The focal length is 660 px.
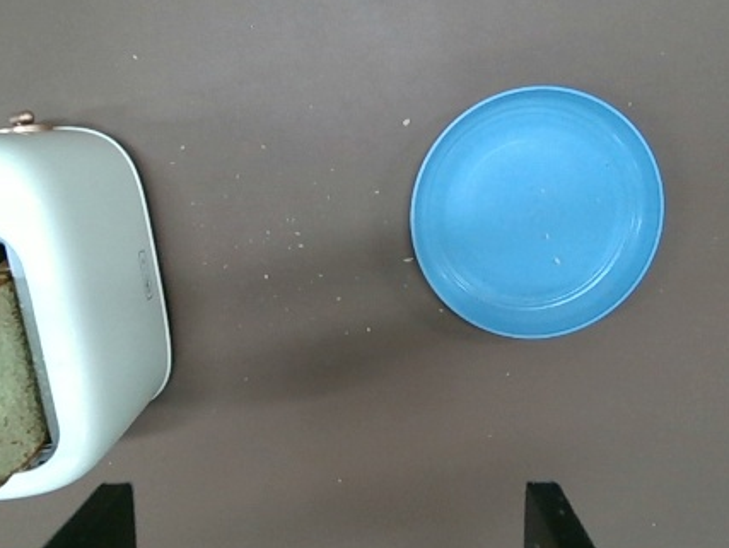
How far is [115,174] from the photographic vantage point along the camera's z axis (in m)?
0.480

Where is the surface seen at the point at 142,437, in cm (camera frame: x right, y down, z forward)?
(-19.2, 14.2, 58.1)

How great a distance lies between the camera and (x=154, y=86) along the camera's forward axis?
1.677ft

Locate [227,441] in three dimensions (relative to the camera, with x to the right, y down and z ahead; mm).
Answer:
(-118, 145, 582)

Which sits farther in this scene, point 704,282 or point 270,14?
point 704,282

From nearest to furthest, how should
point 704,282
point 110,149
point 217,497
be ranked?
1. point 110,149
2. point 704,282
3. point 217,497

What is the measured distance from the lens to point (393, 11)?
0.499 meters

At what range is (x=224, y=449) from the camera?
1.914 ft

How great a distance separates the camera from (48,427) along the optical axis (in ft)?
1.363

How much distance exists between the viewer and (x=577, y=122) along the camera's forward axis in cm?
50.9

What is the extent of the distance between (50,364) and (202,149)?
8.20 inches

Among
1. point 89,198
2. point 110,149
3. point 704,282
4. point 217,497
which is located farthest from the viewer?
point 217,497

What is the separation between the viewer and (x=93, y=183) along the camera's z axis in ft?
1.437

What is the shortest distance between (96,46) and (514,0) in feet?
1.064

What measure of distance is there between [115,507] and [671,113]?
50.9 centimetres

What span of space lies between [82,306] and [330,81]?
248mm

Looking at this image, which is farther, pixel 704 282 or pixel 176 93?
pixel 704 282

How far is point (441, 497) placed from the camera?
594 mm

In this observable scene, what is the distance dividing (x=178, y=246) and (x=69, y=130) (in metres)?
0.120

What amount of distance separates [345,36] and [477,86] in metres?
0.109

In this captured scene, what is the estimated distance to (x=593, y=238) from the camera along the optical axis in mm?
533

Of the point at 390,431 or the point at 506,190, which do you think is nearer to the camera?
the point at 506,190

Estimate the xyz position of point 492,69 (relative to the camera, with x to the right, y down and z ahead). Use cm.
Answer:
(10.0, -16.0, 50.8)
